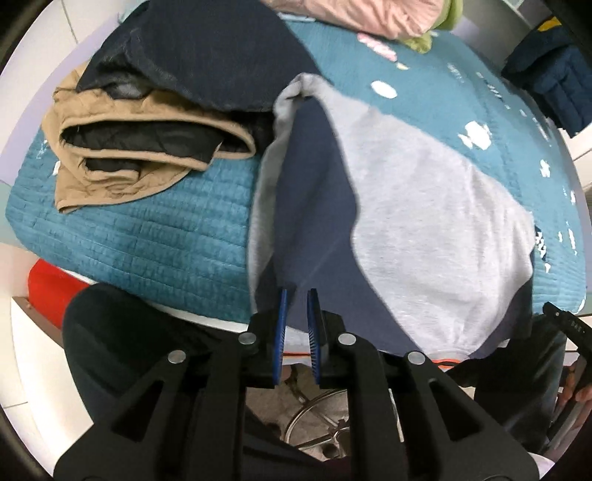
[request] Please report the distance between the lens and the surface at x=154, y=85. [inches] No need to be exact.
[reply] 5 in.
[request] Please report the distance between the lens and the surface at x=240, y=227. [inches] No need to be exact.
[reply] 8 in.
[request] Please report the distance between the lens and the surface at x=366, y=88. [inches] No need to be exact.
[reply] 11 in.
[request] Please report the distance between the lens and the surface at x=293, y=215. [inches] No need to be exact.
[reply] 7 in.
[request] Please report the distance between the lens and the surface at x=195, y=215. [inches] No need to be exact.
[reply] 8 in.
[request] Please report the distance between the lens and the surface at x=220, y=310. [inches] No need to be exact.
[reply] 7 in.
